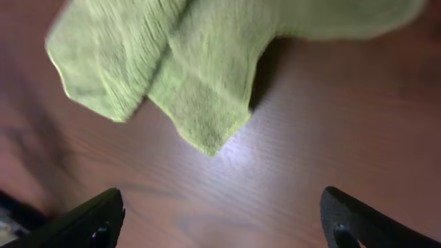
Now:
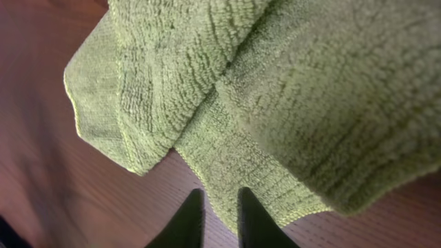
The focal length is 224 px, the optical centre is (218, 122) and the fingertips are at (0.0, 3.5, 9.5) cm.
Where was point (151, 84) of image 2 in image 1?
[124, 47]
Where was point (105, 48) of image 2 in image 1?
[81, 20]
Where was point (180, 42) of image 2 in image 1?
[139, 13]
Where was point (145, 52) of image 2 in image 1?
[115, 21]
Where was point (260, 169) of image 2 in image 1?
[207, 100]
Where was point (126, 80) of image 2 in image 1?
[102, 44]
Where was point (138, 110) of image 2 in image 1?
[116, 67]
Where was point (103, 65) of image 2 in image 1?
[80, 35]
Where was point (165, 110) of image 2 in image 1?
[136, 66]
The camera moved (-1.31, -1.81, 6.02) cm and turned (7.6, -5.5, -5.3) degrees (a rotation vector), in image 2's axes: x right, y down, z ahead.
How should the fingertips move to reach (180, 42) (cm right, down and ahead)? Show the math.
In image 1: (139, 13)
Lens distortion: small
Corrected for the turn = (139, 13) rotated by (-7.6, 5.5, 5.3) degrees = (174, 45)
Parallax in x = 174 - 180 = -6 px, too small to triangulate
Estimated depth ≈ 10.5 cm
Right of the camera = (x - centre x) * depth / focal length = (180 - 218) * 10.5 / 224 = -1.8 cm
Down from the camera = (y - centre y) * depth / focal length = (42 - 122) * 10.5 / 224 = -3.8 cm
Offset = (right, down, depth) - fingertips = (-1.8, -3.8, 10.5) - (0.0, 3.5, 9.5) = (-1.8, -7.3, 1.0) cm
Between the fingers? no
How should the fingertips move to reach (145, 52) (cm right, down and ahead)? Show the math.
In image 1: (115, 21)
Lens distortion: small
Corrected for the turn = (115, 21) rotated by (-7.6, 5.5, 5.3) degrees = (152, 51)
Parallax in x = 152 - 145 = 7 px, too small to triangulate
Estimated depth ≈ 12.4 cm
Right of the camera = (x - centre x) * depth / focal length = (145 - 218) * 12.4 / 224 = -4.0 cm
Down from the camera = (y - centre y) * depth / focal length = (52 - 122) * 12.4 / 224 = -3.9 cm
Offset = (right, down, depth) - fingertips = (-4.0, -3.9, 12.4) - (0.0, 3.5, 9.5) = (-4.0, -7.4, 2.9) cm
Between the fingers? no
